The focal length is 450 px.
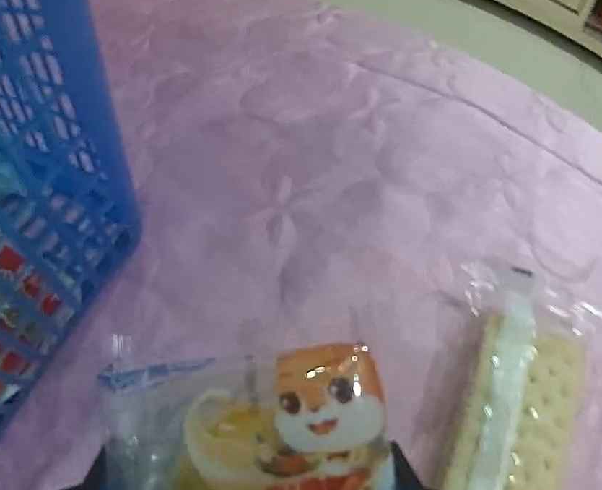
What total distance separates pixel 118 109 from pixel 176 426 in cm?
15.0

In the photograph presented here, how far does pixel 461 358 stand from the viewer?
0.129m

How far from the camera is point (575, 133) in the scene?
0.621 feet

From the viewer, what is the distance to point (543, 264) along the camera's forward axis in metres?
0.148

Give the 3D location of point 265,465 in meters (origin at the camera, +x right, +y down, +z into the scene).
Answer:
(-0.006, 0.043, 0.079)

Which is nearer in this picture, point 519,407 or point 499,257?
point 519,407

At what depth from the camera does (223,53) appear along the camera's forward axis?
0.665 ft

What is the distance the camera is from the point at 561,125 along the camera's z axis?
19.1cm

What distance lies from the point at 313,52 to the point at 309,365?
165 millimetres

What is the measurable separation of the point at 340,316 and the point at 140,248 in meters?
0.071

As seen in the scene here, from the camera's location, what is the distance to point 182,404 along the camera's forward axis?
0.296 feet

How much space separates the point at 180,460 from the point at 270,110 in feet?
0.464

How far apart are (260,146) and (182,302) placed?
0.069 metres

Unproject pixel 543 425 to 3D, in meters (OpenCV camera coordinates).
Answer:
(0.072, 0.047, 0.106)

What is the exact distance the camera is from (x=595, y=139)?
189 mm

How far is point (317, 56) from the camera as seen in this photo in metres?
0.202

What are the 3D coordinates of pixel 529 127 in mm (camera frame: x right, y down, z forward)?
(108, -60, 186)

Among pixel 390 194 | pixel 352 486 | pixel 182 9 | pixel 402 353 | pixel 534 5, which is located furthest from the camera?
pixel 534 5

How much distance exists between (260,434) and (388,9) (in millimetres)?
1187

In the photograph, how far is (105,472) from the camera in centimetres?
7.9

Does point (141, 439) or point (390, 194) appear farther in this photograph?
point (390, 194)

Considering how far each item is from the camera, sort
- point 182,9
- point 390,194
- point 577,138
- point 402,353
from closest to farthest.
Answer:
point 402,353
point 390,194
point 577,138
point 182,9

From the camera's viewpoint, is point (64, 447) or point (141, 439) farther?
point (64, 447)
